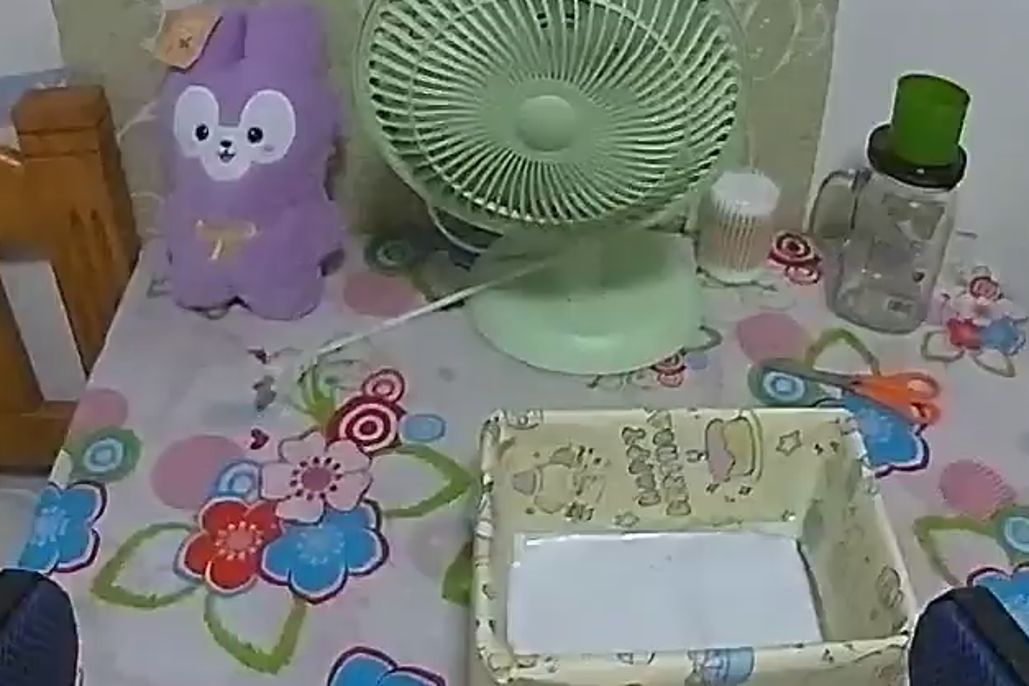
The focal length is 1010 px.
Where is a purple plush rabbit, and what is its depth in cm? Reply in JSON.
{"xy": [255, 171], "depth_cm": 66.9}
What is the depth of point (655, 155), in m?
0.532
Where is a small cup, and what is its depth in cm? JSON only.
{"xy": [742, 228], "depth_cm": 72.9}
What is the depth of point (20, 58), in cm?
70.9
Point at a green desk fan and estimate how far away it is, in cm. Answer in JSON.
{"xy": [558, 130], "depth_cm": 51.9}
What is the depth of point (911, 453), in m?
0.610
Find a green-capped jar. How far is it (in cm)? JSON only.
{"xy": [903, 212], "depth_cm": 64.9}
